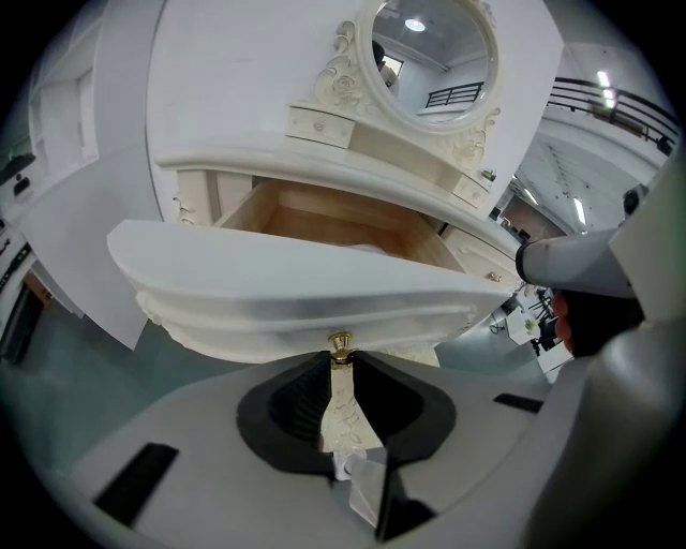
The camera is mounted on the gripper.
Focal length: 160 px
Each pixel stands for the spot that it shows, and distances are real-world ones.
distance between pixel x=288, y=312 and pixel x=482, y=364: 163 centimeters
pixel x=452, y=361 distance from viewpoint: 94 centimeters
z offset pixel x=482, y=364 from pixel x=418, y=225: 68 centimeters
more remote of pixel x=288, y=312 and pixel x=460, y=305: Pixel x=460, y=305
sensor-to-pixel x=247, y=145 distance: 14 centimeters
